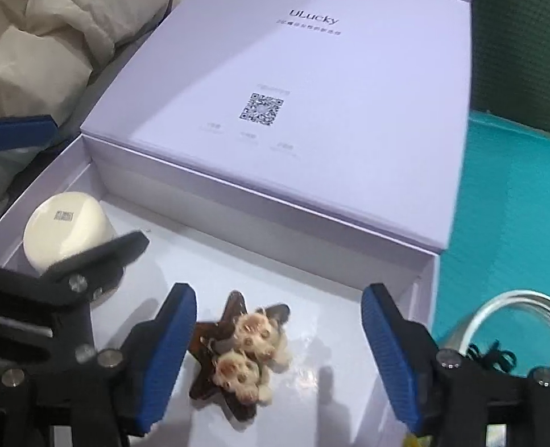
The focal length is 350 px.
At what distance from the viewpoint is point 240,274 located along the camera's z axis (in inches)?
7.90

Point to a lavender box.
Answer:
(417, 317)

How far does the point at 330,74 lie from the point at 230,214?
0.099 metres

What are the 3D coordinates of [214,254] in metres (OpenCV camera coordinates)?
(-0.036, 0.019, 0.208)

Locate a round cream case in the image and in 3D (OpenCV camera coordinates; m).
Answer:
(70,228), at (-0.105, 0.004, 0.159)

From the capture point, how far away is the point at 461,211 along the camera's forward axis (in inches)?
9.06

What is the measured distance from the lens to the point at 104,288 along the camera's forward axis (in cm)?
12.1

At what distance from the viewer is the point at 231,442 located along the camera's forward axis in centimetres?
14.7

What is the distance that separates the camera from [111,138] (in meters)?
0.188

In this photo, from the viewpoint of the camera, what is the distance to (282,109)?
0.596ft

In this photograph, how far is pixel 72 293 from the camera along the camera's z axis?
100 millimetres

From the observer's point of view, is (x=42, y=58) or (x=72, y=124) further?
(x=72, y=124)

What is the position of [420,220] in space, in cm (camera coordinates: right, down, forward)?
(6.8, 0.0, 15.5)

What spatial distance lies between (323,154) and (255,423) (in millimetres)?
139

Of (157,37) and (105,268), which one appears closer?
(105,268)

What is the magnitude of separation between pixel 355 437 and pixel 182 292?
11.5 cm

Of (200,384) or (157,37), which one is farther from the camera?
(157,37)

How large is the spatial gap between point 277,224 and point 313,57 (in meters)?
0.103

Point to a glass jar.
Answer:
[547,348]

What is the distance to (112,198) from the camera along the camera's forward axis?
229mm
